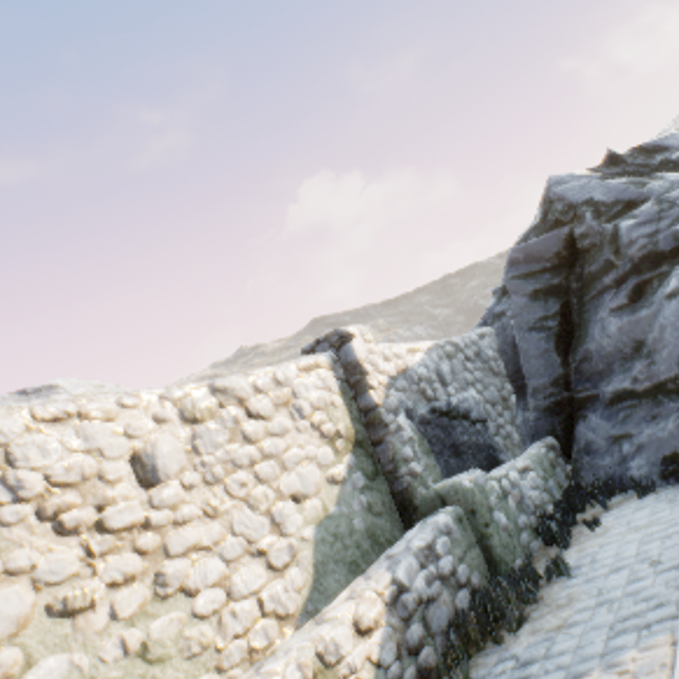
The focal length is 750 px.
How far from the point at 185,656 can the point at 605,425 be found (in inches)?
275

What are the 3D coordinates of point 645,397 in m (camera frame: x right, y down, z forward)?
(4.11, 0.76, 9.80)

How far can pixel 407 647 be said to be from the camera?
20.3 ft

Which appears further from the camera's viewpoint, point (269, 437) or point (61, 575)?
point (269, 437)

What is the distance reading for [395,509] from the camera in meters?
8.56

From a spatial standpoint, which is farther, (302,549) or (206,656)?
(302,549)

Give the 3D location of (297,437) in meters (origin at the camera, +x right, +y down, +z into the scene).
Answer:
(-0.35, 0.89, 7.61)

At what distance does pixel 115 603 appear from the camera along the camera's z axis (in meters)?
5.29

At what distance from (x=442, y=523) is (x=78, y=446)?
11.5 ft

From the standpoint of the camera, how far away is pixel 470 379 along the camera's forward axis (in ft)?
40.0

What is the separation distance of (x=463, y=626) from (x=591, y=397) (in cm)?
525

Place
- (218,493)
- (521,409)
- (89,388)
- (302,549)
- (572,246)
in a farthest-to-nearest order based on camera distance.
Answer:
(89,388) → (521,409) → (572,246) → (302,549) → (218,493)

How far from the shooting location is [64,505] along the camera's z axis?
17.2ft

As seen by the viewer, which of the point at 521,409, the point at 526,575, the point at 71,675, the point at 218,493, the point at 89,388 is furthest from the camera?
the point at 89,388

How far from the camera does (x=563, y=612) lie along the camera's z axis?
6.43 m

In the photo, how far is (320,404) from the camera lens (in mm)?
8171

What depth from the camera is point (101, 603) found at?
521 cm

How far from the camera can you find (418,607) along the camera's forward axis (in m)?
6.54

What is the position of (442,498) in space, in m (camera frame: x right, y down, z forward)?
(1.11, 1.58, 8.00)

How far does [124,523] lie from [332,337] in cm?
379

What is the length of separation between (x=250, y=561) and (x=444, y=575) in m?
1.79

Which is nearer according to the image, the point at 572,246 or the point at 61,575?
the point at 61,575

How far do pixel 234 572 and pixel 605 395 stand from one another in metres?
6.41
